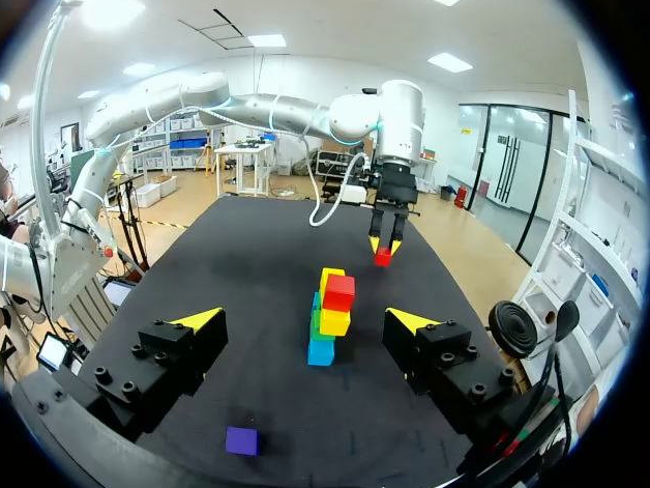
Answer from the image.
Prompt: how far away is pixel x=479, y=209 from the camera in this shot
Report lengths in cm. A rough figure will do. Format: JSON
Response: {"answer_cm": 359}

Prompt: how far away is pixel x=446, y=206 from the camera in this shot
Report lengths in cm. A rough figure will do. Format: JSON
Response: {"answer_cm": 374}

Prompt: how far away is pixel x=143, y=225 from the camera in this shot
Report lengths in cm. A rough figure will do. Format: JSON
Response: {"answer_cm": 186}

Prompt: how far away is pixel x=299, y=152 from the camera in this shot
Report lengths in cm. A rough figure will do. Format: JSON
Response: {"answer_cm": 400}

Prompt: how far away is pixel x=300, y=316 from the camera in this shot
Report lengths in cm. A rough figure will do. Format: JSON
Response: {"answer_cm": 33}

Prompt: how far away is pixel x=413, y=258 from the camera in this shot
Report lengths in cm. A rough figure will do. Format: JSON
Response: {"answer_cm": 52}

